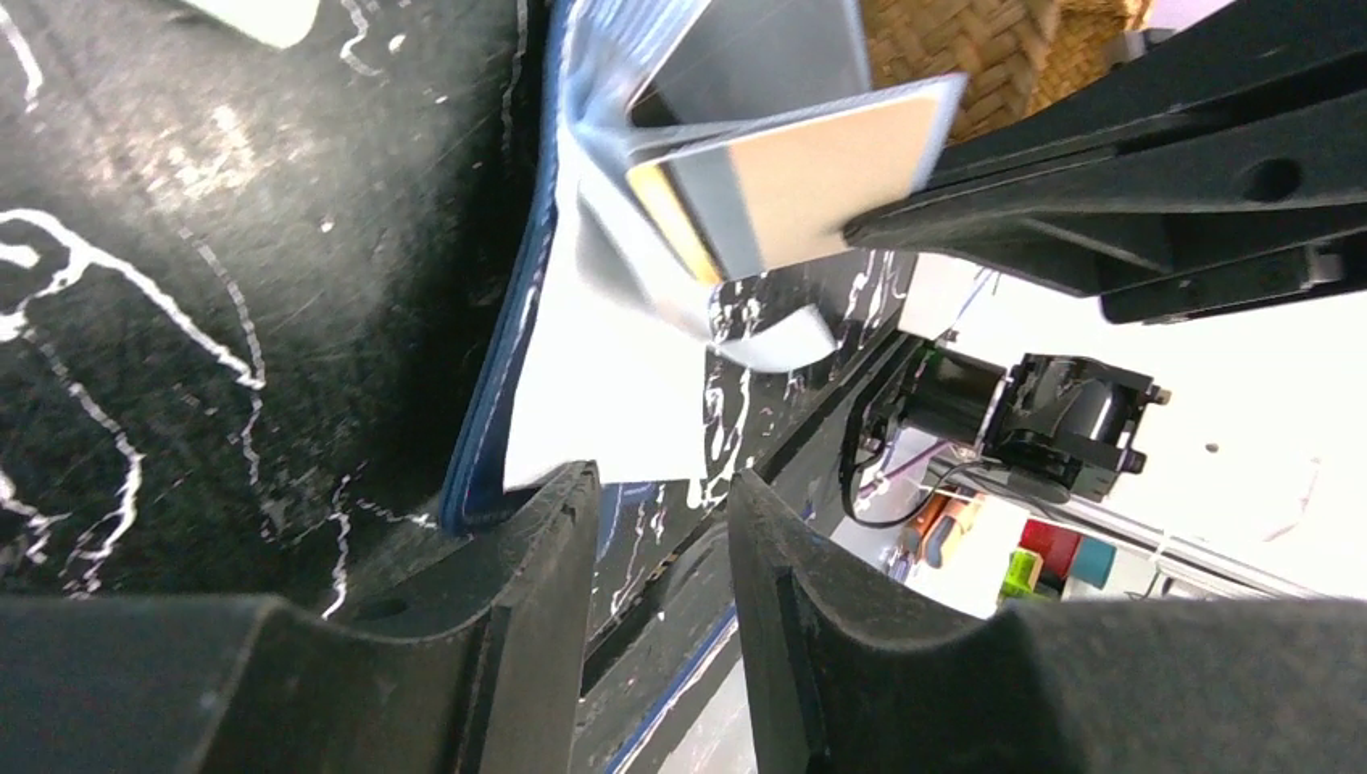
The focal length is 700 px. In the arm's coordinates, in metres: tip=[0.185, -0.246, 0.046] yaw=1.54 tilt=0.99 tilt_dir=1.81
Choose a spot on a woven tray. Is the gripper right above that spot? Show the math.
Woven tray: pixel (1022, 44)
Going straight down, the gripper lands at: (534, 415)
Gap right in the image ≈ 0.141 m
Gap up in the image ≈ 0.066 m
Image right, in the arm's axes = (cos(yaw), sin(yaw)) = (cos(1.54), sin(1.54)) = (0.031, 1.000)
Image up, in the arm's axes = (-sin(yaw), cos(yaw)) = (-1.000, 0.031)
Move = gap right × image right + gap up × image up = 0.141 × (0.031, 1.000) + 0.066 × (-1.000, 0.031) = (-0.062, 0.143) m
Goal = tip + move = (0.185, -0.246) + (-0.062, 0.143) = (0.123, -0.103) m
Length of the move = √((-0.062)² + 0.143²) = 0.156 m
Lined up (within 0.02 m)? 0.156 ≥ 0.02, so no
